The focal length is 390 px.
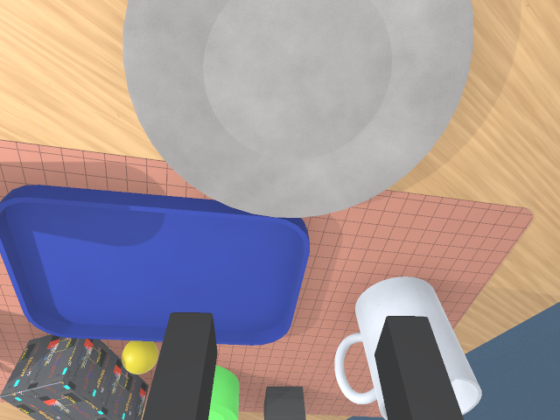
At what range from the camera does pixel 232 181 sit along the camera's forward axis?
1.035 feet

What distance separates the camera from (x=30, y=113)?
0.29 meters

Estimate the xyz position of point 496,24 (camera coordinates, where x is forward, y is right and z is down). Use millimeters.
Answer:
(266, 147, -126)

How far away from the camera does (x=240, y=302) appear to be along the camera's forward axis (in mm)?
421

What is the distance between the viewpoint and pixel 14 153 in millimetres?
306

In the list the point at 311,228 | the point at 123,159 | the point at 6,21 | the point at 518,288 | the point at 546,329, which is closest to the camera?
the point at 6,21

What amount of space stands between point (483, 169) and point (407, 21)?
152mm

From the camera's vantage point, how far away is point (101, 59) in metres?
0.27

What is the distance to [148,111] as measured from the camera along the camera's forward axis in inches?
10.76

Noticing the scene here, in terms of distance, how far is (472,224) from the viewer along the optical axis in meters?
0.37

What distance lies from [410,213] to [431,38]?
157mm

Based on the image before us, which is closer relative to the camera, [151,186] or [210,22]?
[210,22]

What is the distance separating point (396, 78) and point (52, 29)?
234 millimetres

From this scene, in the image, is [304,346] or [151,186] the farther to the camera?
[304,346]

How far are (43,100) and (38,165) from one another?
58mm

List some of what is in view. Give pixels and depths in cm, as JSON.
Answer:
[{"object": "ball", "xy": [139, 356], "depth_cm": 42.4}, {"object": "cube", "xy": [284, 403], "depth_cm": 51.7}, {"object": "plate", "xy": [296, 94], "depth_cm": 28.3}, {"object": "box", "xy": [73, 381], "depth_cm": 39.7}, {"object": "tray", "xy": [149, 264], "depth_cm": 38.1}, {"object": "mug", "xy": [405, 303], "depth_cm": 38.6}]

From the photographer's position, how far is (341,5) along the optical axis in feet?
0.82

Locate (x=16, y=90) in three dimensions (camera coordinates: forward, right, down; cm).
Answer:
(27.7, -18.7, -8.5)
